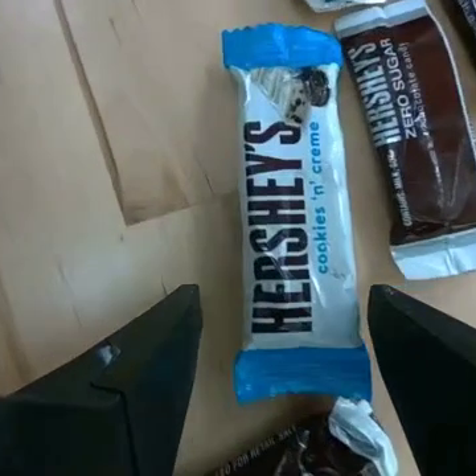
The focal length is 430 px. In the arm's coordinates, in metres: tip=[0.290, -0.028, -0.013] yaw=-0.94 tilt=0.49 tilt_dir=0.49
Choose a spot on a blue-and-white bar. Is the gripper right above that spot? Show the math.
Blue-and-white bar: pixel (291, 210)
Where the gripper would land: (296, 307)
Error right in the picture ≈ -0.003 m
Error up in the picture ≈ 0.022 m
Picture right, in the arm's axes = (cos(yaw), sin(yaw)) = (cos(-0.94), sin(-0.94)) = (0.590, -0.808)
Picture up, in the arm's axes = (-sin(yaw), cos(yaw)) = (0.808, 0.590)
Move = error right × picture right + error up × picture up = -0.003 × (0.590, -0.808) + 0.022 × (0.808, 0.590) = (0.016, 0.015) m
Goal = tip + move = (0.290, -0.028) + (0.016, 0.015) = (0.306, -0.013) m
Distance to move = √(0.016² + 0.015²) = 0.022 m
Lined up (within 0.02 m)? 0.022 ≥ 0.02, so no
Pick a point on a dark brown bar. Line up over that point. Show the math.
Dark brown bar: pixel (417, 146)
Where the gripper would land: (296, 307)
Error right in the picture ≈ 0.029 m
Error up in the picture ≈ 0.040 m
Picture right, in the arm's axes = (cos(yaw), sin(yaw)) = (cos(-0.94), sin(-0.94)) = (0.590, -0.808)
Picture up, in the arm's axes = (-sin(yaw), cos(yaw)) = (0.808, 0.590)
Move = error right × picture right + error up × picture up = 0.029 × (0.590, -0.808) + 0.040 × (0.808, 0.590) = (0.049, 0.000) m
Goal = tip + move = (0.290, -0.028) + (0.049, 0.000) = (0.339, -0.028) m
Distance to move = √(0.049² + 0.000²) = 0.049 m
Lined up before the move (within 0.02 m)? 0.049 ≥ 0.02, so no
